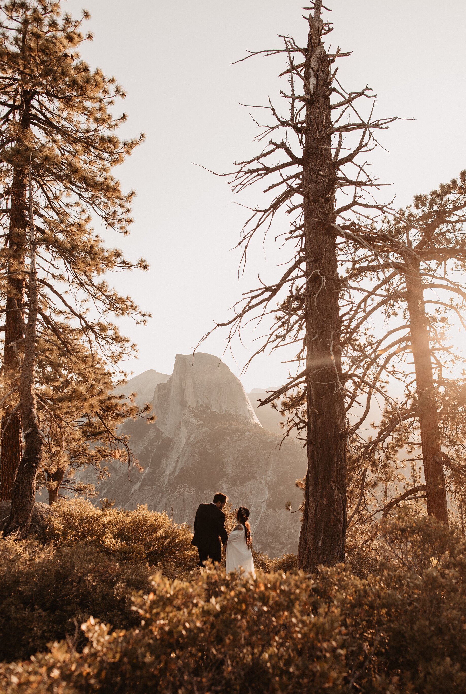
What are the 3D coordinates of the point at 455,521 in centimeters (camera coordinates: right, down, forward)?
(425, 333, 667)

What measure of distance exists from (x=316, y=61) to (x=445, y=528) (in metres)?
6.19

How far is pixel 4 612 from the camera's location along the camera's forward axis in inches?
113

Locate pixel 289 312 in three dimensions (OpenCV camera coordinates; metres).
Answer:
(0.69, -0.43, 4.33)

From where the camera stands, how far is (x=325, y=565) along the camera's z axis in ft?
12.4

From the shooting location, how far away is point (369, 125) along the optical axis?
4.44 metres

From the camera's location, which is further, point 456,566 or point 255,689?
point 456,566

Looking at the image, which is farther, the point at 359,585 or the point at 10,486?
the point at 10,486

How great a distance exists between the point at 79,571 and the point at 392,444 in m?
6.53

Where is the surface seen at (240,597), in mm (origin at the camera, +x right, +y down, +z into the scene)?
(48, 1573, 2196)

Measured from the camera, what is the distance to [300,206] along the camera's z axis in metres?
5.00

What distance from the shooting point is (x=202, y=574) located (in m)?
2.50

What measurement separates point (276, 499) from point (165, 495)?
25.4m

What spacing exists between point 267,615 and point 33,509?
6.22 m

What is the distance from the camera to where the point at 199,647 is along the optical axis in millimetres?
2039

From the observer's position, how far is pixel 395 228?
6.61m

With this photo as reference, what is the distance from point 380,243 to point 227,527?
9.24 meters

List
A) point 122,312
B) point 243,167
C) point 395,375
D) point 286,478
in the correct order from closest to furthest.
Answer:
point 243,167 < point 395,375 < point 122,312 < point 286,478

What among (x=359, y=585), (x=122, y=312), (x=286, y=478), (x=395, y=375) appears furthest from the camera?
(x=286, y=478)

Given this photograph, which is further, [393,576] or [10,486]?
[10,486]

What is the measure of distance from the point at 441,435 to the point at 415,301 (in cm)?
271

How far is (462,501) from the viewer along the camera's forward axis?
6.33 m

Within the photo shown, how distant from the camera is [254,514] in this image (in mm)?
66237
